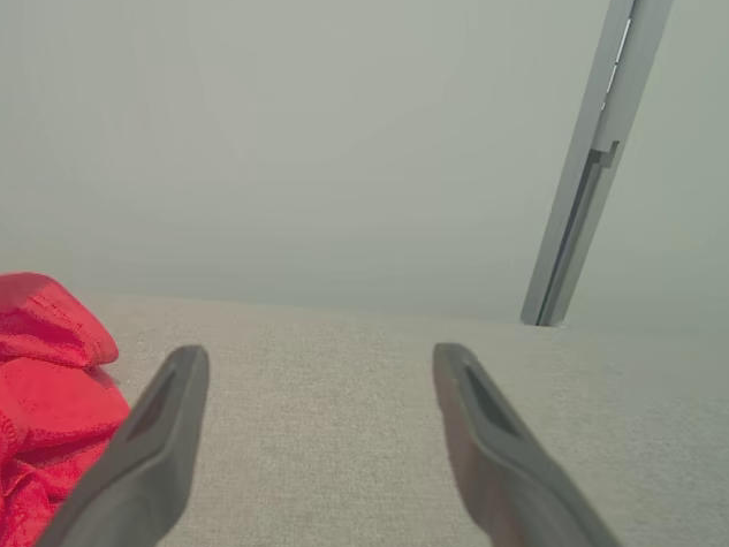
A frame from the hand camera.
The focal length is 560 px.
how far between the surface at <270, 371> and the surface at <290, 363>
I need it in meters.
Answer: 0.018 meters
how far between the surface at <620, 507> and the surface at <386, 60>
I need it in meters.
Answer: 0.545 meters
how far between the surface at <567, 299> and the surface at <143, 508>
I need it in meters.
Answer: 0.834 meters
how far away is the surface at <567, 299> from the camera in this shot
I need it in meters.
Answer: 0.839 meters
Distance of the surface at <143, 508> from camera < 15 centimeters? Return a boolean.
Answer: true
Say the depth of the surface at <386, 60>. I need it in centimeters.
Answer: 67.8 centimeters
